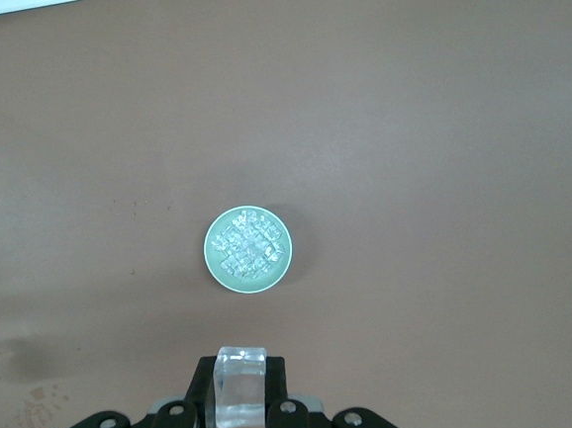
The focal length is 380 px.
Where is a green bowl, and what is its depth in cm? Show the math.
Pixel: (215, 257)
Endpoints: (204, 249), (291, 249)
Size in pixels = 291 − 204 = 87 px
Actual size ≈ 13.5 cm
Distance = focal length × actual size ÷ size in pixels = 380 × 13.5 ÷ 87 = 59.0 cm
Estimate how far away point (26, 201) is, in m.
0.633
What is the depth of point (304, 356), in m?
0.650
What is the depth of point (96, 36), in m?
0.607
